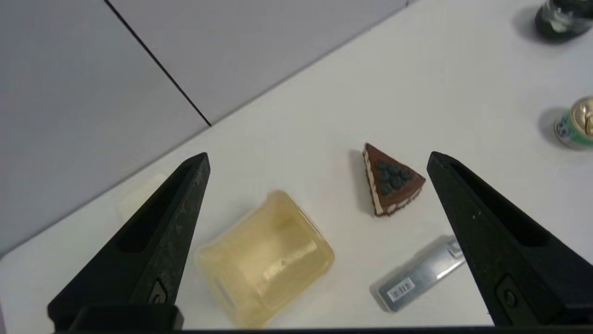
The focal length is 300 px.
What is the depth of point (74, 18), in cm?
26.1
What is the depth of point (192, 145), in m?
0.512
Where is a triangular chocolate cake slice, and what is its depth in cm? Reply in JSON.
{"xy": [392, 185], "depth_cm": 39.5}
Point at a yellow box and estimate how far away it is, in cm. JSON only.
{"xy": [264, 257], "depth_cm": 40.2}
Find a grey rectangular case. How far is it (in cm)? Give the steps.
Pixel: (419, 273)
Opposite edges: (409, 260), (429, 288)
Apparent size = sqrt((429 - 409)**2 + (288 - 260)**2) = 34 px
Actual size ~ 4.2 cm
Distance from the camera = focal length * actual size / apparent size = 300 * 4.2 / 34 = 37.1 cm
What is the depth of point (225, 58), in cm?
39.0
